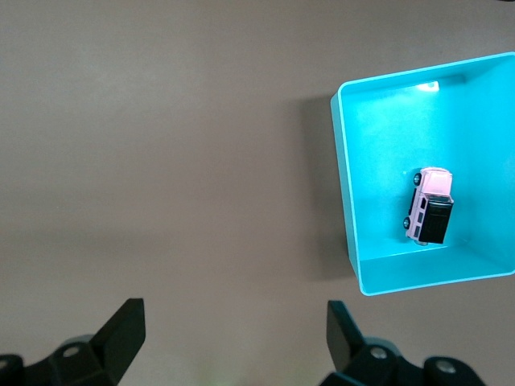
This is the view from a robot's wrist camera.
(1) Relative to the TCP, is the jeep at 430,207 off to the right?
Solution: Yes.
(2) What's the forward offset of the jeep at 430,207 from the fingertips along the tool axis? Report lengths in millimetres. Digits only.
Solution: 336
